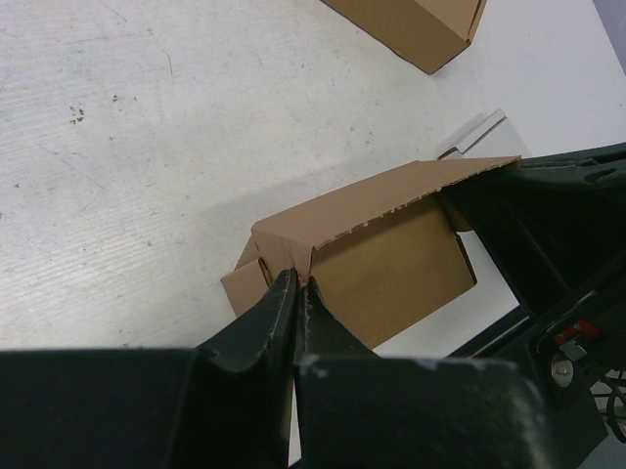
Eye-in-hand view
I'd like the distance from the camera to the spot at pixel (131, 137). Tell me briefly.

Estimated at 9.9 in.

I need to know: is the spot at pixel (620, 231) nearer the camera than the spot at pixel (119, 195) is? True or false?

true

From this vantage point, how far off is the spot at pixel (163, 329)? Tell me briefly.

Roughly 9.5 in from the viewpoint.

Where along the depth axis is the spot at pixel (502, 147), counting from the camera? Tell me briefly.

Roughly 13.6 in.

